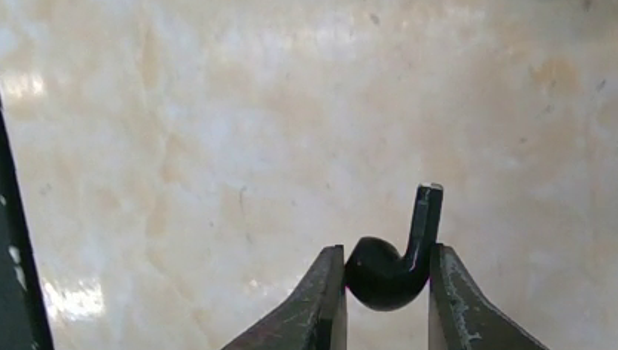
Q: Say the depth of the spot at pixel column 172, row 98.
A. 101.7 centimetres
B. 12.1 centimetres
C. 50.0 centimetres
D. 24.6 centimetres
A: D.
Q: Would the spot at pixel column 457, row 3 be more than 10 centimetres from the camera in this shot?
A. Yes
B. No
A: A.
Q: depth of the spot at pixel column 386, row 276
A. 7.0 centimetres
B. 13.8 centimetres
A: B.
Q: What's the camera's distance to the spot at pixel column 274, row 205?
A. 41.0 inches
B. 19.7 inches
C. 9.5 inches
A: C.
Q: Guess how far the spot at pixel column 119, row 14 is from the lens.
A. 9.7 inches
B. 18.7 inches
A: A.
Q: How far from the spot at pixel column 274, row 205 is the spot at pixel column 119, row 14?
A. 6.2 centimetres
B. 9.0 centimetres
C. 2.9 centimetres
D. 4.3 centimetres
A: B.
